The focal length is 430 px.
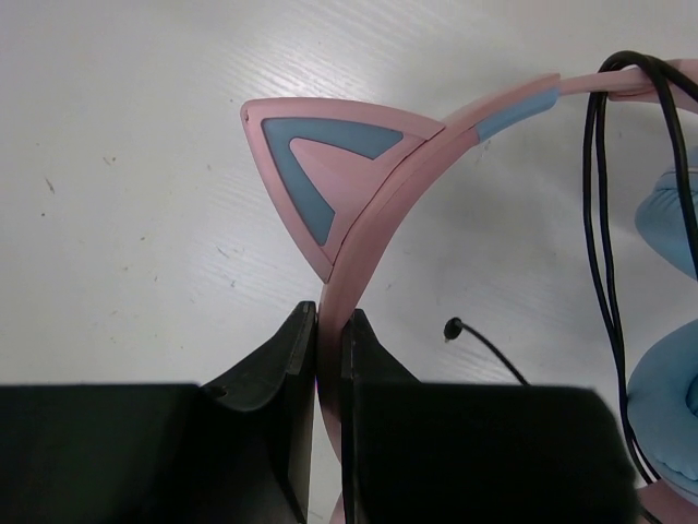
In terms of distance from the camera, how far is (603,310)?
0.275m

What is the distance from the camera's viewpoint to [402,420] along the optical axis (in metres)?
0.032

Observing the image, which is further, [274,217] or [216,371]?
[216,371]

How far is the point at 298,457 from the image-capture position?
76 mm

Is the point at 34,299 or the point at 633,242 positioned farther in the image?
the point at 34,299

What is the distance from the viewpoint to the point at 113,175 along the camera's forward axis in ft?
0.921

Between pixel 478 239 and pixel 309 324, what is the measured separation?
0.592ft

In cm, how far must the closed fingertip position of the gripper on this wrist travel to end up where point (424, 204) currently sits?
13.8

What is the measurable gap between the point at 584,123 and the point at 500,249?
85 mm

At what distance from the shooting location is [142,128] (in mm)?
268

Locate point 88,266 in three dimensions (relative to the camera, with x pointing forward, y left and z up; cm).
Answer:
(30.6, 18.8, -0.1)

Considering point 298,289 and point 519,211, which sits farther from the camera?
point 298,289

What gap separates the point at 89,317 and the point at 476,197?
29.1cm

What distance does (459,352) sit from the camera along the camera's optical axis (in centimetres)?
29.7

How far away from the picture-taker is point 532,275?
0.273 m

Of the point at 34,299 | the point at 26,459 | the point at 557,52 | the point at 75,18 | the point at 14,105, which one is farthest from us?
the point at 34,299

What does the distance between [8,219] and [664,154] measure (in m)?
0.427

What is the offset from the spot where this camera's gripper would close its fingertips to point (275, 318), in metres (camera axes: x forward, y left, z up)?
(0.155, 0.046, -0.020)

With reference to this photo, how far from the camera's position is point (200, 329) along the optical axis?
31.4 cm

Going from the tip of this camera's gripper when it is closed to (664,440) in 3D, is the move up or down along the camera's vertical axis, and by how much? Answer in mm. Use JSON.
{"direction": "down", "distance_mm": 47}

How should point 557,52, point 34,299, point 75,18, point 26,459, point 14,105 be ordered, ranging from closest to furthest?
point 26,459
point 557,52
point 75,18
point 14,105
point 34,299

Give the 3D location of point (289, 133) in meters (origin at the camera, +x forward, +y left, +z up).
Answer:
(0.110, 0.015, 0.034)

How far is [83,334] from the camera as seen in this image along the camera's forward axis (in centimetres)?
32.8

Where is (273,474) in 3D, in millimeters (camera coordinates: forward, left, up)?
(60, 11, -30)

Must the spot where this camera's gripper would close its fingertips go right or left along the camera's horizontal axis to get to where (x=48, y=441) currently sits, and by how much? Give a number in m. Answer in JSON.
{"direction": "left", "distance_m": 0.016}

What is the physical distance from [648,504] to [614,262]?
14.6 centimetres

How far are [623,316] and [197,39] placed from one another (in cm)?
31.3
